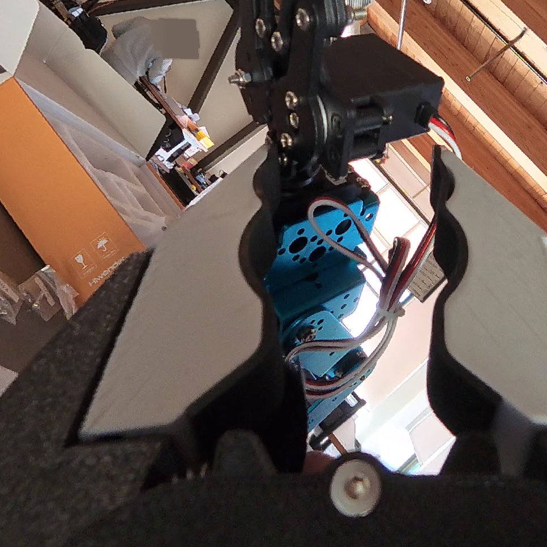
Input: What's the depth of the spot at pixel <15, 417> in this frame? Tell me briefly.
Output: That's 7.5 cm.
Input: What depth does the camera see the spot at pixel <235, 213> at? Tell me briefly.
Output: About 10.4 cm.
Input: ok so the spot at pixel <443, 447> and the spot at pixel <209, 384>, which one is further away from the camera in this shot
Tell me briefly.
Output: It's the spot at pixel <443, 447>.
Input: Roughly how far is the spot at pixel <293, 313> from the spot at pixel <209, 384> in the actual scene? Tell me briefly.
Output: It's about 8.4 cm.
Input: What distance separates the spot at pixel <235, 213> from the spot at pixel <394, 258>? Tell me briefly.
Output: 7.2 cm
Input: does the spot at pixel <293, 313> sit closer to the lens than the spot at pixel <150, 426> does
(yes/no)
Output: No.
